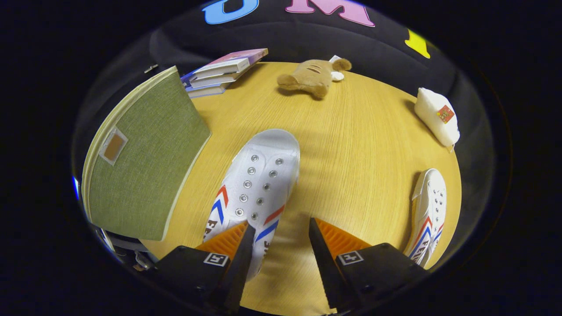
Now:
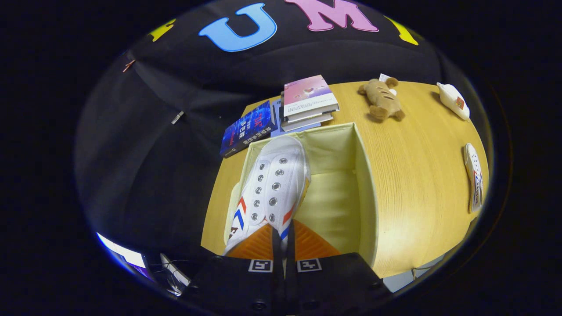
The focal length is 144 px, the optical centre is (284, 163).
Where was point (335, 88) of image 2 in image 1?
[280, 65]
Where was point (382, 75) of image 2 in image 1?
[335, 57]
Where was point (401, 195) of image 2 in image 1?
hidden
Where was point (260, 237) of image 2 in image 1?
on the gripper
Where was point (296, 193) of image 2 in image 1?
moved
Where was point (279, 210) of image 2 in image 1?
moved
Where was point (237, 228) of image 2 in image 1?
moved
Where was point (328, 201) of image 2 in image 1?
hidden
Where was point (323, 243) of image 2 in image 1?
on the gripper
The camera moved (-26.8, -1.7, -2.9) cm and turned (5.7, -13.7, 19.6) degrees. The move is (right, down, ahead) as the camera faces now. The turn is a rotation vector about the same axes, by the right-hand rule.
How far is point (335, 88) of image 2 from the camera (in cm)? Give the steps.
Same point in image 1: (280, 65)
Lens distortion: too large to triangulate
Estimated depth ≈ 54.1 cm
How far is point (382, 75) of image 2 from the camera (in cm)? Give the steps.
Same point in image 1: (335, 57)
Lens distortion: too large to triangulate
Estimated depth ≈ 34.9 cm
